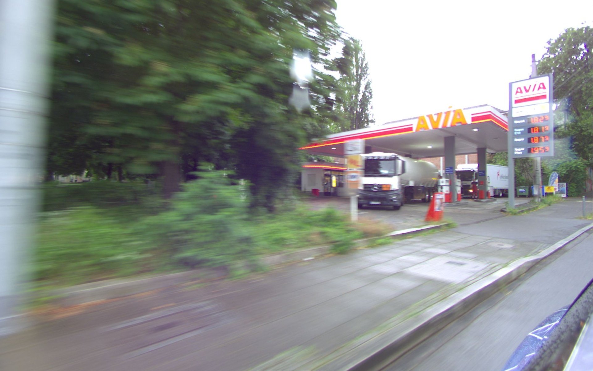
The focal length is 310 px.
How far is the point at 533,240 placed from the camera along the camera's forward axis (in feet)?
25.6

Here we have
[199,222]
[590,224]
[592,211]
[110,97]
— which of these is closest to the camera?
[199,222]

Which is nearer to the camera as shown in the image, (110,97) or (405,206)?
(110,97)

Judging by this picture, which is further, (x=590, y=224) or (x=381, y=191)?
(x=381, y=191)

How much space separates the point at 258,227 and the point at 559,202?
25.3m

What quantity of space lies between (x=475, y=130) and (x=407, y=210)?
9.65 meters

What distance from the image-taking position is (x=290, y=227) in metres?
6.76

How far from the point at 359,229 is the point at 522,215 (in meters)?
11.5

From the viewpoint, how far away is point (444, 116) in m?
18.7

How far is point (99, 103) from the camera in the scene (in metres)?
5.85

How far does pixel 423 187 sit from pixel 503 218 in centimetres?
1026

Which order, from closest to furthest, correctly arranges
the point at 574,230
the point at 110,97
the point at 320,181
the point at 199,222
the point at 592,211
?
the point at 199,222
the point at 110,97
the point at 574,230
the point at 592,211
the point at 320,181

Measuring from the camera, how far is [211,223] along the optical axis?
14.5 feet

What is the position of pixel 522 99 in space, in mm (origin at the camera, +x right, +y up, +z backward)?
(12078, 4160, -16119)

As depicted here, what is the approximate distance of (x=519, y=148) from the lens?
16166 millimetres

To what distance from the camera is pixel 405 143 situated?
26.3 m

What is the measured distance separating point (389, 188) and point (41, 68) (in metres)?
15.0

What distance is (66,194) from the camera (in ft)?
27.5

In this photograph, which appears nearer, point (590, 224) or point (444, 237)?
point (444, 237)

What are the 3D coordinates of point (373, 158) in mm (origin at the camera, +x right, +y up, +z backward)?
(4442, 1236, -16744)

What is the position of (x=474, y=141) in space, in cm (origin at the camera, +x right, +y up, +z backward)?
(1428, 307, -2405)

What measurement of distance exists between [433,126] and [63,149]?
3170cm

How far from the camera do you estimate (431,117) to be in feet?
62.7
